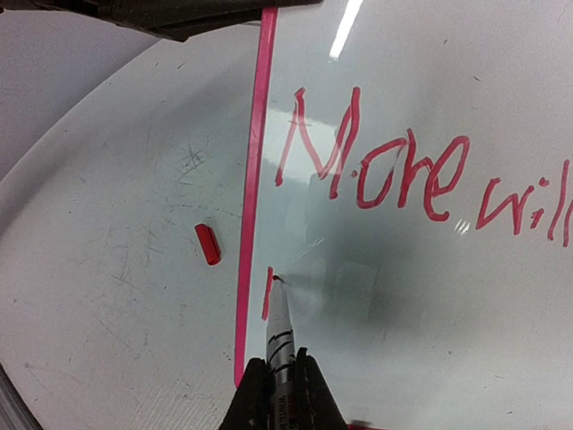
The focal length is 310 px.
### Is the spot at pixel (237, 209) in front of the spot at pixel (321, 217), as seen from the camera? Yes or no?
no

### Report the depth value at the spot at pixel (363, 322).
about 0.139 m

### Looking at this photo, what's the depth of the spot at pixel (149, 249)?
about 0.290 m

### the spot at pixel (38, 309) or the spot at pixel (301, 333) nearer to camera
the spot at pixel (301, 333)

